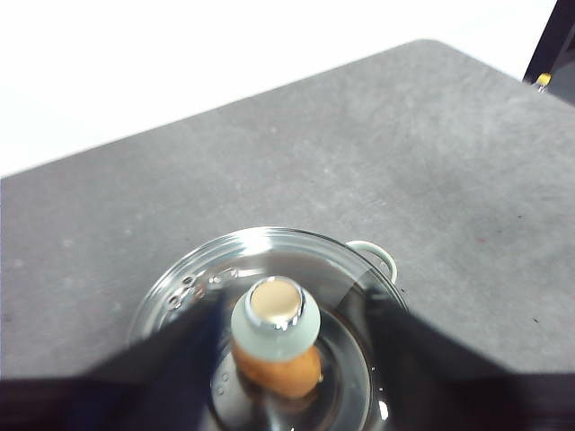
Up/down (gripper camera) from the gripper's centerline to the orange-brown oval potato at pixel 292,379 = Down
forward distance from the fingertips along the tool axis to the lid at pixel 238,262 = 25.0 centimetres
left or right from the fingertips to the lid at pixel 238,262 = Left
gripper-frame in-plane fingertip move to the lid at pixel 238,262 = Left by 5.6 centimetres; down by 11.4 centimetres
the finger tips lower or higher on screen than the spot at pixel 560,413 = Higher
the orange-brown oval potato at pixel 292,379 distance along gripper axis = 18.4 centimetres
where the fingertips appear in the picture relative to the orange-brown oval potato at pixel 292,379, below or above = Above
